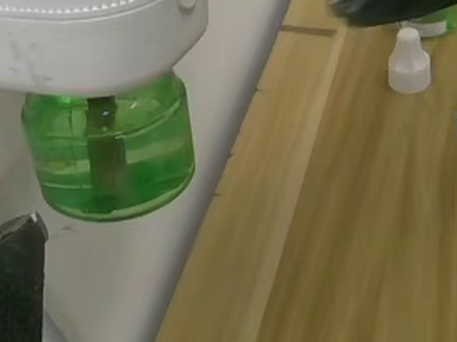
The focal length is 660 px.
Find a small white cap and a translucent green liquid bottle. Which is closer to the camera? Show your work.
Small white cap: at (407, 65), depth: about 36.2 cm
Translucent green liquid bottle: at (115, 157), depth: about 15.1 cm
Depths: 15.1 < 36.2
Answer: translucent green liquid bottle
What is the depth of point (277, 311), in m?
0.297
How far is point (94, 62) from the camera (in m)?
0.129
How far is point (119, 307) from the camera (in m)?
0.309
